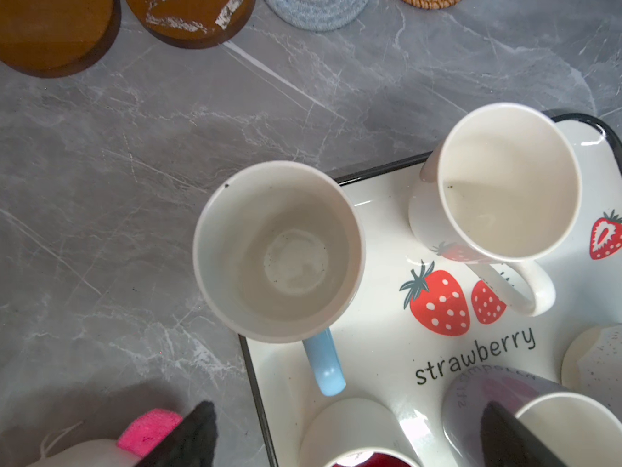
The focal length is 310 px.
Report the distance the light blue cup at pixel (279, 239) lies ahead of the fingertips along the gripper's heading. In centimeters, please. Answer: approximately 16.2 cm
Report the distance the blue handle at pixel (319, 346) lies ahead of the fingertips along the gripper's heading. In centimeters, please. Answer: approximately 5.7 cm
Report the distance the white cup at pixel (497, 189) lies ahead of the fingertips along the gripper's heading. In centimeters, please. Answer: approximately 14.7 cm
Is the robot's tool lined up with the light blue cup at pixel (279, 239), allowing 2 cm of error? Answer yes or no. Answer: no
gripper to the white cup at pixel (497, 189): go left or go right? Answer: right
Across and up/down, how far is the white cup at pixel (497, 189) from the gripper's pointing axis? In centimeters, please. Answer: right by 10.6 cm, then up by 2.3 cm
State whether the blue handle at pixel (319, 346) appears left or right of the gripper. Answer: left
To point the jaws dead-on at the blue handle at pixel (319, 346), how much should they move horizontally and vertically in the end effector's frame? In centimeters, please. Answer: left by 1.4 cm, then down by 2.6 cm
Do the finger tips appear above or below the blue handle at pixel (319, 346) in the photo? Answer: below
